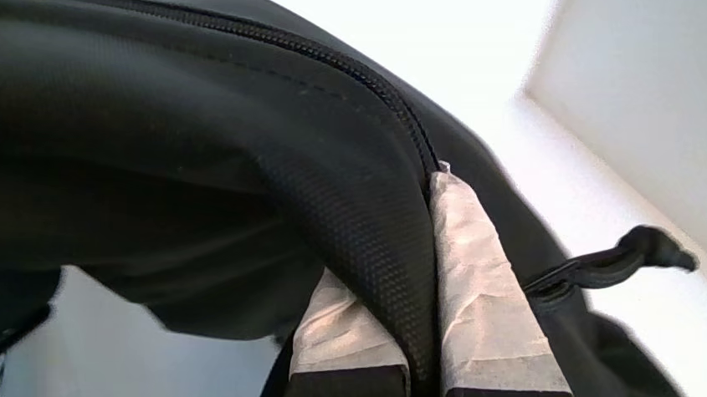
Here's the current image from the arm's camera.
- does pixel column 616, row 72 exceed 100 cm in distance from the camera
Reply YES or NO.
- NO
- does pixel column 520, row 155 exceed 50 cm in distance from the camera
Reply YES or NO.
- YES
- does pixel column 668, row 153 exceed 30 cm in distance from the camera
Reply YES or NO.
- YES
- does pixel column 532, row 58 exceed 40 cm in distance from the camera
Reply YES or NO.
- YES
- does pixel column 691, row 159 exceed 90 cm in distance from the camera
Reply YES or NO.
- NO
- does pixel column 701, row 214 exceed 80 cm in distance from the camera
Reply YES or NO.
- NO
